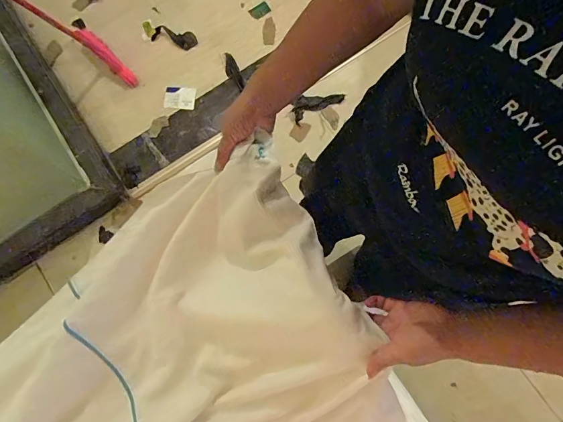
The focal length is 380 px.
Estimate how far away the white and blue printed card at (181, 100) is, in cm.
148.5
